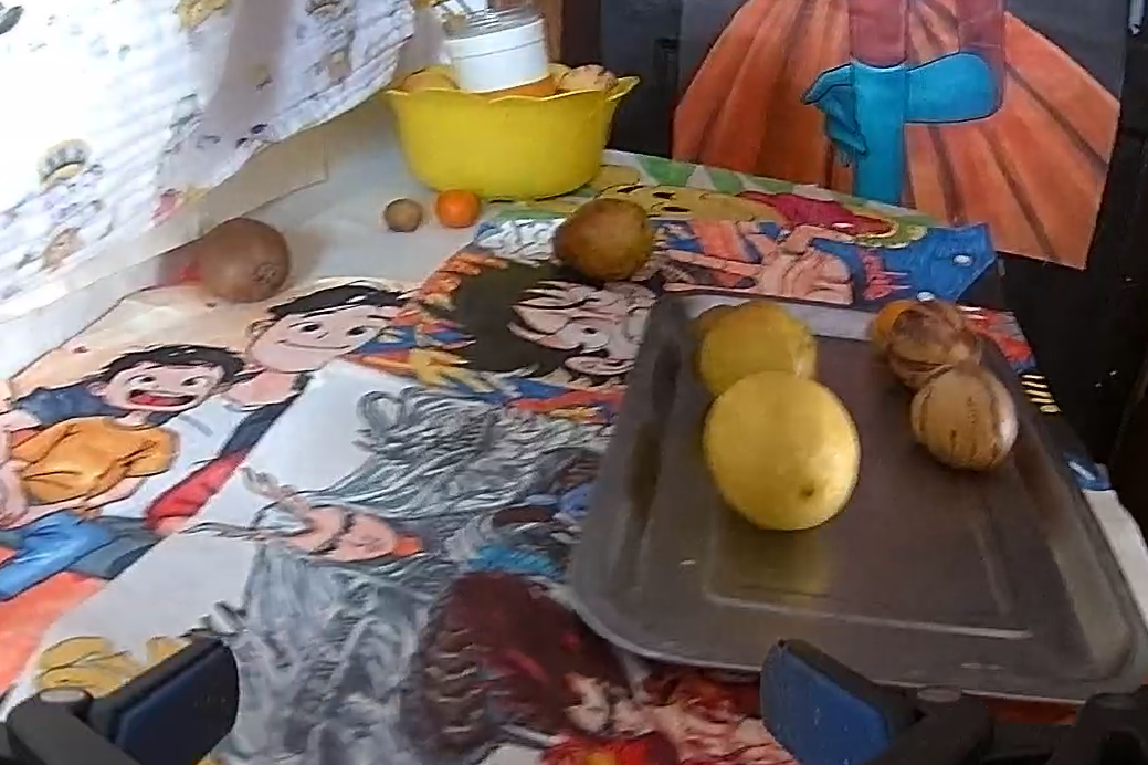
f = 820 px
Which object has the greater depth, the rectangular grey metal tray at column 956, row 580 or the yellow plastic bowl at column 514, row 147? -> The yellow plastic bowl.
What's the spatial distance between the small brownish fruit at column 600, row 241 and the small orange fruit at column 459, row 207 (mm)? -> 154 millimetres.
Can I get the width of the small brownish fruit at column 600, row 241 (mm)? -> 58 millimetres.
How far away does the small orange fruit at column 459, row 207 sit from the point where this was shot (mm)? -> 604 millimetres.
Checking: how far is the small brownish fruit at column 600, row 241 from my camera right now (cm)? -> 49.3 centimetres.
